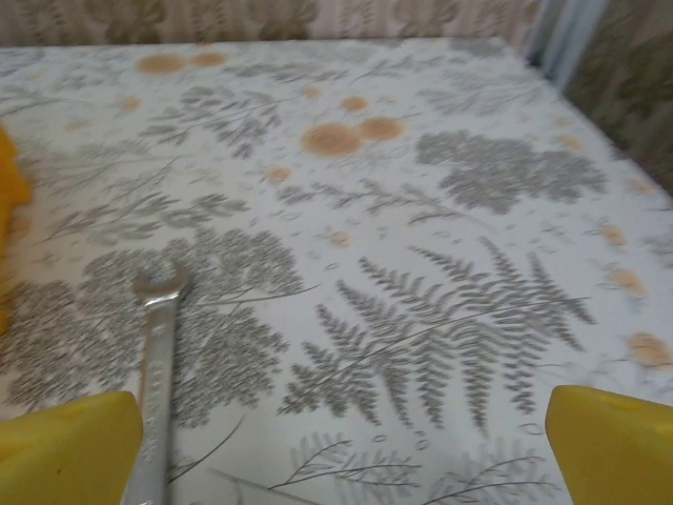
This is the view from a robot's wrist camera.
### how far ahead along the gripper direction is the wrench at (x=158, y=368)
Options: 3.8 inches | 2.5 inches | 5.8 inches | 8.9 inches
2.5 inches

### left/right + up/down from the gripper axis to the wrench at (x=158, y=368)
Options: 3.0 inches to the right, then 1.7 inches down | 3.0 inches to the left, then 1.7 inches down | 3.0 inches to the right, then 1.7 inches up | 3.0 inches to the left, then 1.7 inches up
3.0 inches to the left, then 1.7 inches down

